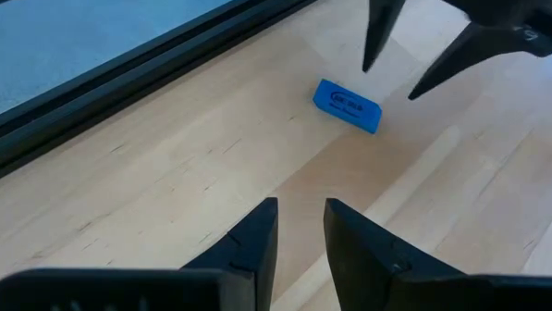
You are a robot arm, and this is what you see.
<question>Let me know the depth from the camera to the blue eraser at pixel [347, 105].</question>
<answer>8.2 in</answer>
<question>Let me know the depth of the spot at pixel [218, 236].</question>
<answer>6.5 in</answer>
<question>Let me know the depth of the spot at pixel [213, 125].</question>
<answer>7.5 in</answer>
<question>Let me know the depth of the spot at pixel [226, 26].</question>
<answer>8.0 in</answer>
